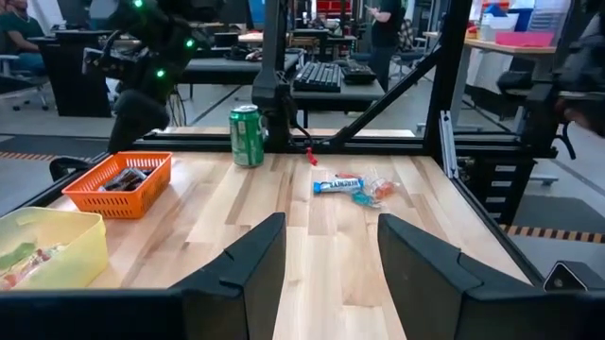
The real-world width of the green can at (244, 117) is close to 6 cm.
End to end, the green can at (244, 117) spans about 13 cm.
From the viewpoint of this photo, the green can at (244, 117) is 60 cm away.
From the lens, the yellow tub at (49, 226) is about 39 cm away.
